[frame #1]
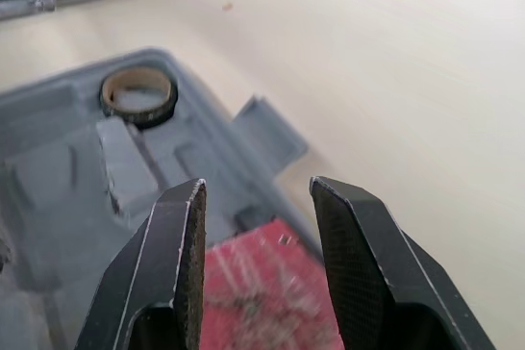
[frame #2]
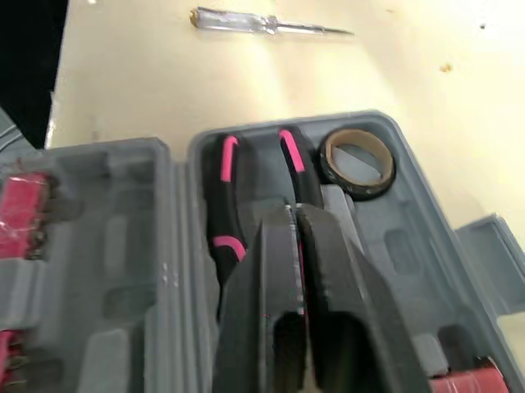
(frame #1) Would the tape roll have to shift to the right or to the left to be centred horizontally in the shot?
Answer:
Right
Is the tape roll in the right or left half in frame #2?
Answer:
Right
